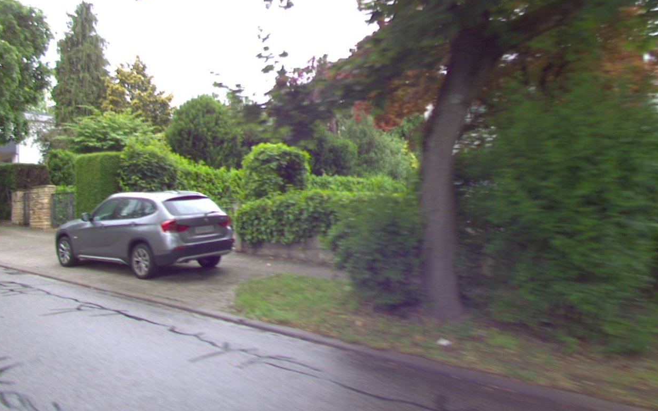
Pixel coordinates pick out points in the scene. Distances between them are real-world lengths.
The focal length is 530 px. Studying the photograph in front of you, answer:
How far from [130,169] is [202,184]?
2.78m

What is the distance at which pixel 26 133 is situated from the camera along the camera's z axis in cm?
2310

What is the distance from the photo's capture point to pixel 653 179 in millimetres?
4845

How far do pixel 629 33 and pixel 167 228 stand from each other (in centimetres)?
760

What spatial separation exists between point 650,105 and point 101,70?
4357 centimetres

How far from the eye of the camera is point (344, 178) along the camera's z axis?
976 inches

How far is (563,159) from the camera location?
16.3 feet

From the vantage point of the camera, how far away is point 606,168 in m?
4.79

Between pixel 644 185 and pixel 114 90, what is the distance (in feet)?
130

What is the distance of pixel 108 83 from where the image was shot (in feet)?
135

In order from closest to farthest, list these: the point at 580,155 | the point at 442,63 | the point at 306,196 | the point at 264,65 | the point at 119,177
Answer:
the point at 580,155
the point at 442,63
the point at 264,65
the point at 306,196
the point at 119,177

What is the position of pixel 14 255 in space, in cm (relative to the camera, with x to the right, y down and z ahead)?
(-792, 124, 1286)

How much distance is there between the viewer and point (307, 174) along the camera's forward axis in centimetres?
1370

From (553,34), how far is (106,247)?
8.28 metres

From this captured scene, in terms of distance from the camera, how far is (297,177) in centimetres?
1356

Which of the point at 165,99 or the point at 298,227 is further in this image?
the point at 165,99

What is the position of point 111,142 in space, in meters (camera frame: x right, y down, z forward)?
(-8.83, -2.48, 20.70)

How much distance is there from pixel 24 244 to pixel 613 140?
50.3ft

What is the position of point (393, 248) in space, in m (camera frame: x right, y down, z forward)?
(0.72, 0.47, 6.10)

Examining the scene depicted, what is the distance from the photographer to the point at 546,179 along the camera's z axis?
517 centimetres

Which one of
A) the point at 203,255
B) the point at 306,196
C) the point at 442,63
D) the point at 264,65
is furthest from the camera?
the point at 306,196

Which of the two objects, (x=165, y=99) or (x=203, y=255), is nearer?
(x=203, y=255)

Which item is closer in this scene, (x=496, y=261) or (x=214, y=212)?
(x=496, y=261)
